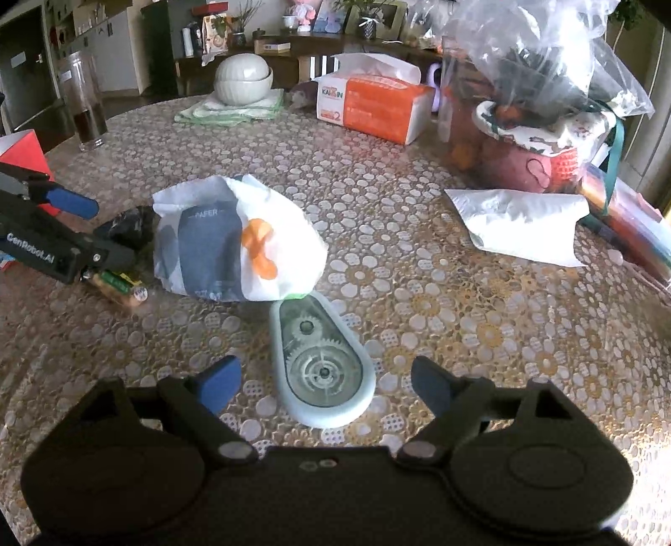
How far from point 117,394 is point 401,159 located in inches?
13.29

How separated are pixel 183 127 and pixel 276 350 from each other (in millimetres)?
399

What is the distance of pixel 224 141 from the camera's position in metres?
0.344

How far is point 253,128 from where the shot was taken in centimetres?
36.8

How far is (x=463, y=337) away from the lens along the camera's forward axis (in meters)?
0.184

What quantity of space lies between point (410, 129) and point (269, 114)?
201mm

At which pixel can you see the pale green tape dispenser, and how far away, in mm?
[323,366], 154 mm

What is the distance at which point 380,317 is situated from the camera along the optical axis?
192 mm

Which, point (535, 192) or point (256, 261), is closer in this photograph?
point (256, 261)

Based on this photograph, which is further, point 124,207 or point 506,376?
point 124,207

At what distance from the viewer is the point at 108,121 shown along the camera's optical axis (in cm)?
45.3

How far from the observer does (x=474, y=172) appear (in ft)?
1.003

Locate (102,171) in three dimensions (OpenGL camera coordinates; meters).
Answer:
(-0.298, 0.152, -0.312)

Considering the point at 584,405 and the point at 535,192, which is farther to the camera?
the point at 535,192

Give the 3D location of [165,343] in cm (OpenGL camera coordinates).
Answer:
(-10.1, -3.4, -17.2)

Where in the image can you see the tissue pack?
(235,248)

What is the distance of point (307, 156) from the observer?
0.318m

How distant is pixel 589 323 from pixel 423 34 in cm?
149.3

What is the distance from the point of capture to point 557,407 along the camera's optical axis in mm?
66
